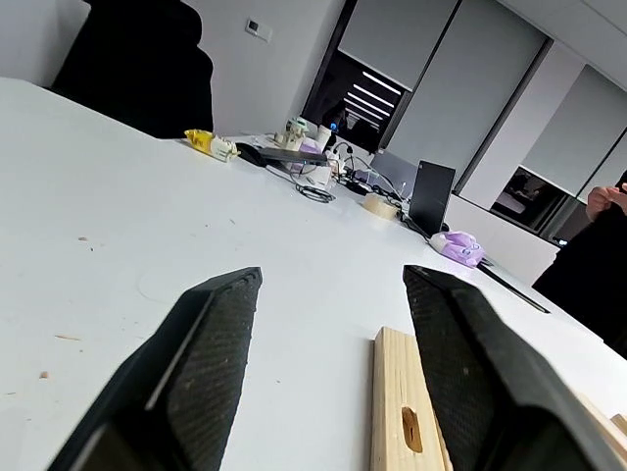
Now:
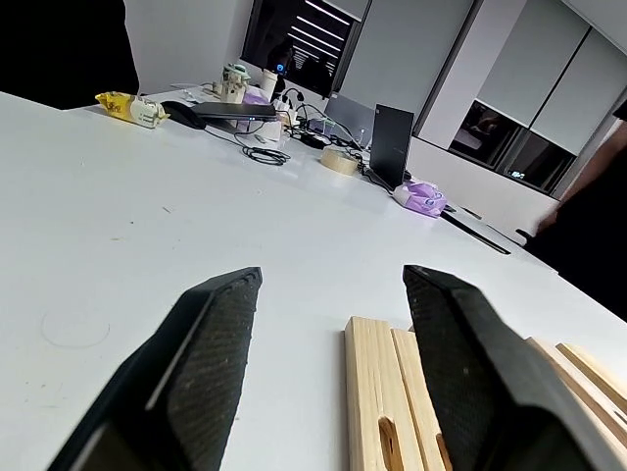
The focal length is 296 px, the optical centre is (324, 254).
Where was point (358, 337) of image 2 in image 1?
[387, 343]
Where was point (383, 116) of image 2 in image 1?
[426, 170]
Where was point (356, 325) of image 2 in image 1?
[386, 333]
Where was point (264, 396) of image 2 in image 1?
[301, 370]
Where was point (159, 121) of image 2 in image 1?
[231, 156]
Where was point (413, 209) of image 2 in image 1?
[449, 257]
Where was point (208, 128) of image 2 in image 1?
[268, 166]
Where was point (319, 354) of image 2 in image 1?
[351, 352]
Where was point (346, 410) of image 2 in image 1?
[371, 400]
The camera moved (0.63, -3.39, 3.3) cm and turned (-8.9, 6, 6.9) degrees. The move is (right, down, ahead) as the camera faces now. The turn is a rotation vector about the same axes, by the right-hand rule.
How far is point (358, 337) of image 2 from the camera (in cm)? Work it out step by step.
Match in image 1: (387, 343)
Lens distortion: small
Corrected for the turn = (387, 343) rotated by (8.9, -6, -6.9) degrees = (361, 288)
Shift in y = 288 - 337 = -49 px
Pixels from centre = 288 - 254 = 34 px
Depth = (focal length * move down - pixels from centre * move ahead) / shift = (296 * (-3.39) - 34 * 3.3) / (-49) = (-1003.44 - 112.2) / (-49) = -1115.64 / (-49) = 22.8 cm
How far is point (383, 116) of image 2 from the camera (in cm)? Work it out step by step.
Match in image 1: (426, 170)
Lens distortion: small
Corrected for the turn = (426, 170) rotated by (8.9, -6, -6.9) degrees = (384, 111)
Shift in y = 111 - 116 = -5 px, too small to triangulate
Estimated depth ≈ 105.1 cm
